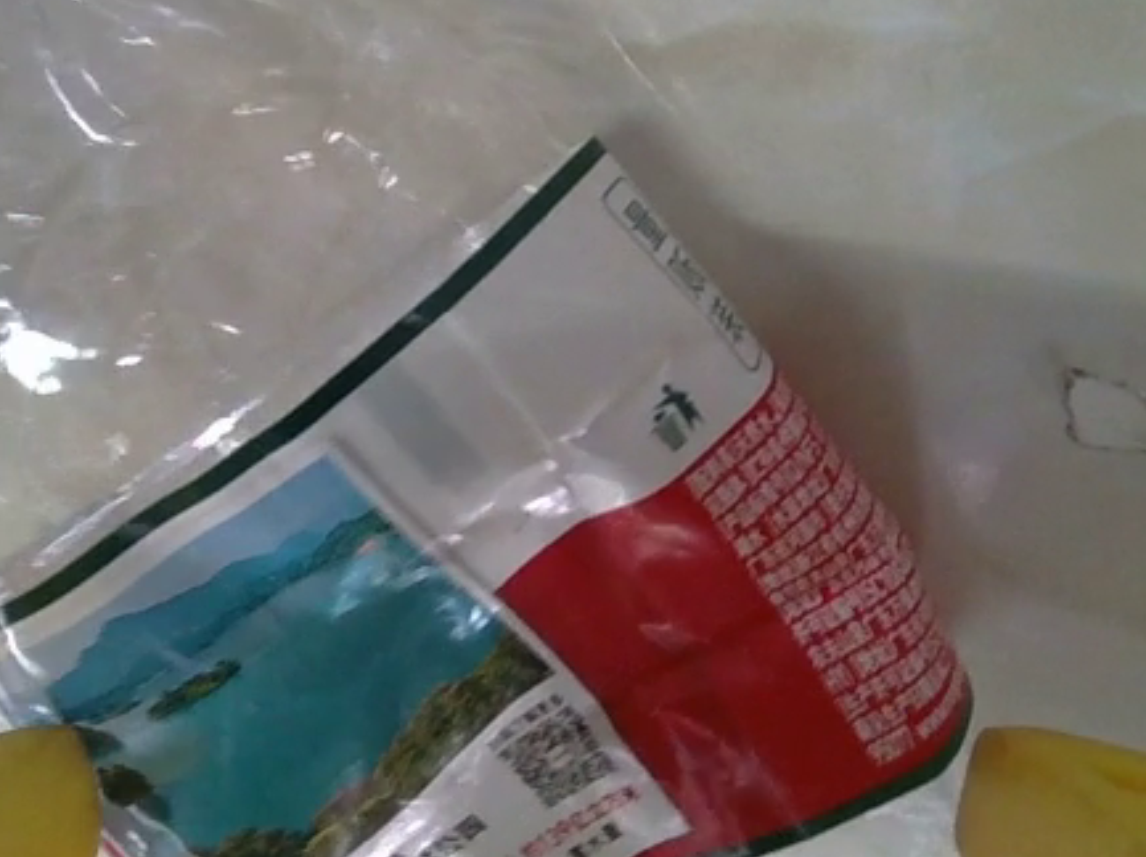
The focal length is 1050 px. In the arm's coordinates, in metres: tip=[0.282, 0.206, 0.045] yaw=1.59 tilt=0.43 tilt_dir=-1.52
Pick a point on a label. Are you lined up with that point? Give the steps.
Label: pixel (546, 625)
Spot straight below the gripper: (539, 770)
Error right in the picture ≈ -0.001 m
Error up in the picture ≈ 0.013 m
Picture right, in the arm's axes = (cos(yaw), sin(yaw)) = (cos(1.59), sin(1.59)) = (-0.019, 1.000)
Picture up, in the arm's axes = (-sin(yaw), cos(yaw)) = (-1.000, -0.019)
Move = error right · picture right + error up · picture up = -0.001 · (-0.019, 1.000) + 0.013 · (-1.000, -0.019) = (-0.013, -0.001) m
Target = tip + move = (0.282, 0.206) + (-0.013, -0.001) = (0.269, 0.205) m
Distance to move = √((-0.013)² + (-0.001)²) = 0.013 m
Lined up (within 0.02 m)? 0.013 < 0.02, so yes
